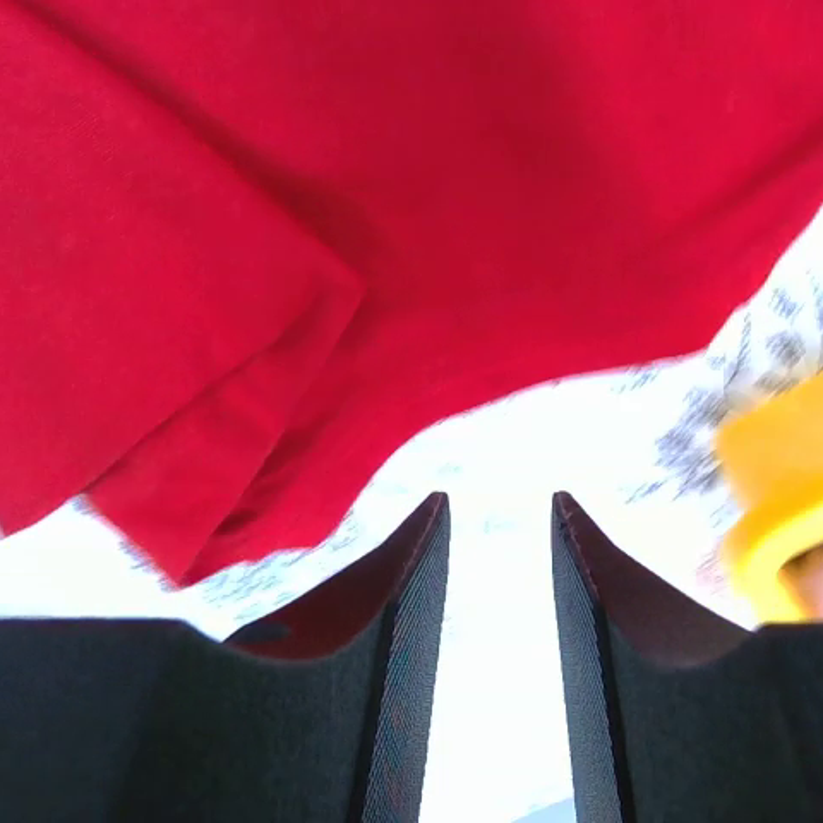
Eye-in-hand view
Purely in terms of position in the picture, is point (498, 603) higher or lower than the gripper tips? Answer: lower
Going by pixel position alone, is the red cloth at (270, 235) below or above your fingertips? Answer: above
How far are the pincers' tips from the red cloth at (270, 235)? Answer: ~0.089 m
